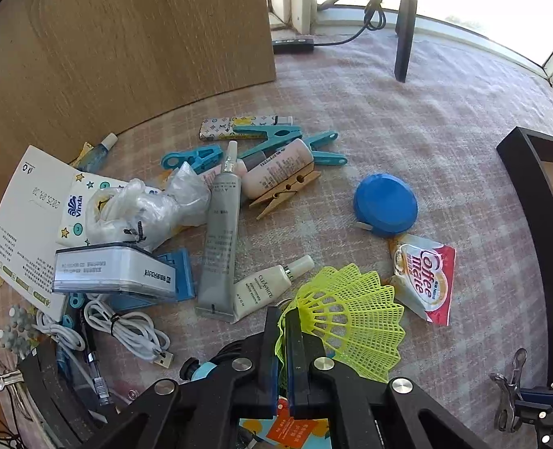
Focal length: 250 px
(1) Report the depth value at the spot at pixel 446,89. A rough figure will do. Tell me briefly.
Solution: Depth: 8 inches.
(2) Report the depth value at the spot at pixel 147,84. A rough figure will do. Tell me briefly.
Solution: Depth: 8 inches.
(3) Report the depth value at the spot at pixel 384,359. A rough figure will do. Tell me briefly.
Solution: Depth: 4 inches.
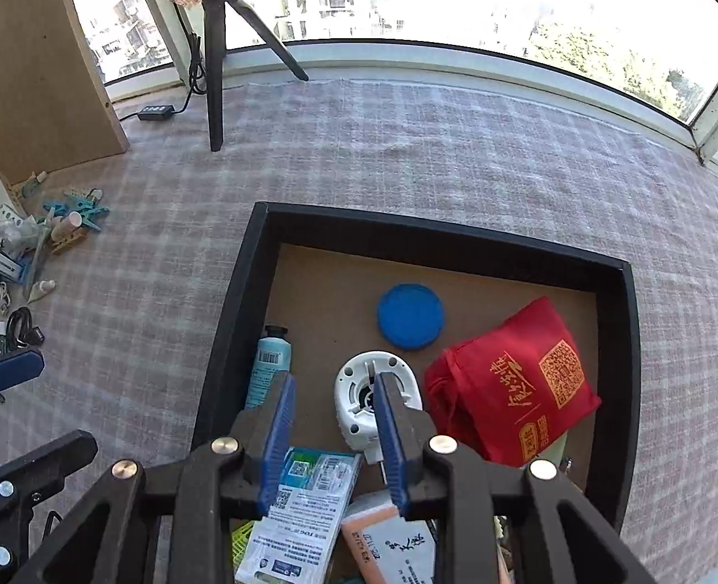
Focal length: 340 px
(4) Report the depth value at the spot at pixel 336,30. A rough figure will do. Tell me briefly.
Solution: Depth: 16 inches.
(5) Report the depth value at the spot at pixel 303,149. A rough figure will do. Tell me briefly.
Solution: Depth: 13 inches.
(6) Report the depth value at the spot at pixel 367,374. A rough figure will do. Tell me briefly.
Solution: Depth: 8 inches.
